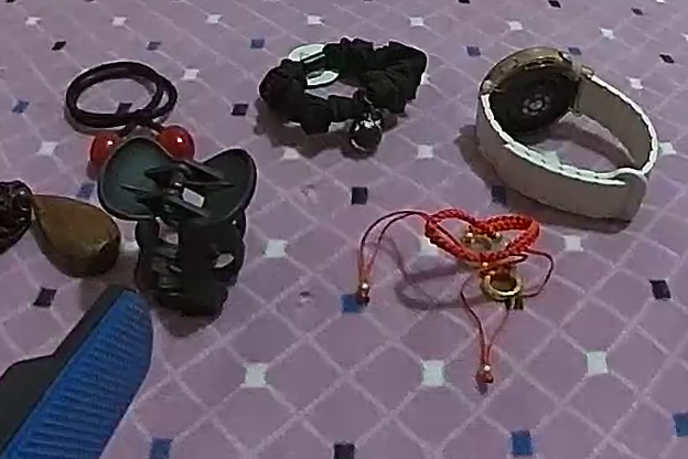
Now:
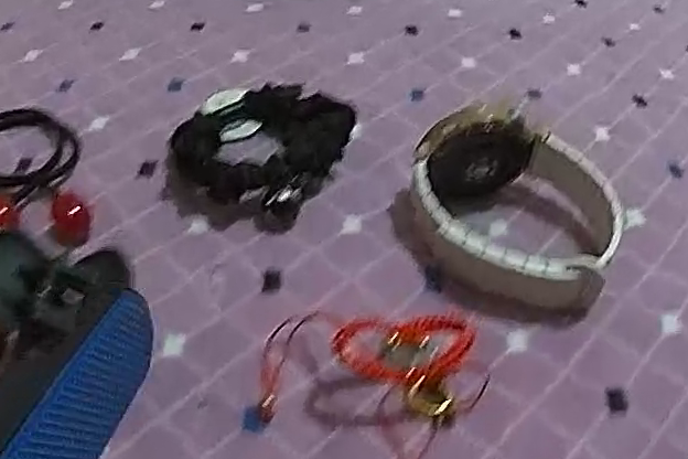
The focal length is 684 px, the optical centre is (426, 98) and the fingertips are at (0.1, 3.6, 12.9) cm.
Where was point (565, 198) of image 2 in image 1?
[607, 132]
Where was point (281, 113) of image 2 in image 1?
[358, 63]
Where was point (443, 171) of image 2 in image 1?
[503, 106]
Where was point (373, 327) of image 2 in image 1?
[457, 217]
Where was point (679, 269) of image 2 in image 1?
out of view
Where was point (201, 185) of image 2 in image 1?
[291, 120]
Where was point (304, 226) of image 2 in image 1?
[384, 153]
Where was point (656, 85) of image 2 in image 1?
[681, 47]
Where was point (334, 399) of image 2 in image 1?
[420, 288]
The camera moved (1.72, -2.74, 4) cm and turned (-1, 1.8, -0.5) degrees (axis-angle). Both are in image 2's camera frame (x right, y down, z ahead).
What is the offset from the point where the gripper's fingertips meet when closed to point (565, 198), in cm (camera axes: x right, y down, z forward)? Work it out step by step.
Same point in image 1: (607, 132)
Lens distortion: small
Corrected for the turn = (607, 132) rotated by (1, -1.8, 0.5) degrees = (584, 121)
Disparity in y = 121 - 198 = -77 px
Pixels from centre = 121 - 98 = 23 px
Depth = (focal length * move down - pixels from centre * move ahead) / disparity = (684 * (-2.74) - 23 * 4) / (-77) = (-1874.16 - 92) / (-77) = -1966.16 / (-77) = 25.5 cm
Right of the camera = (x - centre x) * depth / focal length = (565 - 426) * 25.5 / 684 = 5.2 cm
Down from the camera = (y - centre y) * depth / focal length = (198 - 98) * 25.5 / 684 = 3.7 cm
Offset = (right, down, depth) - fingertips = (5.2, 3.7, 25.5) - (0.1, 3.6, 12.9) = (5.1, 0.1, 12.6) cm
Would closing now pinch that exact spot? no
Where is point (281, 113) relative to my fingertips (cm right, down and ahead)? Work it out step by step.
Same point in image 1: (358, 63)
Lens distortion: small
Corrected for the turn = (358, 63) rotated by (1, -1.8, 0.5) degrees = (337, 50)
Disparity in y = 50 - 113 = -63 px
Pixels from centre = 50 - 98 = -48 px
Depth = (focal length * move down - pixels from centre * move ahead) / disparity = (684 * (-2.74) - (-48) * 4) / (-63) = (-1874.16 - (-192)) / (-63) = -1682.16 / (-63) = 26.7 cm
Right of the camera = (x - centre x) * depth / focal length = (281 - 426) * 26.7 / 684 = -5.7 cm
Down from the camera = (y - centre y) * depth / focal length = (113 - 98) * 26.7 / 684 = 0.6 cm
Offset = (right, down, depth) - fingertips = (-5.7, 0.6, 26.7) - (0.1, 3.6, 12.9) = (-5.8, -3.0, 13.8) cm
Would closing now pinch that exact spot? no
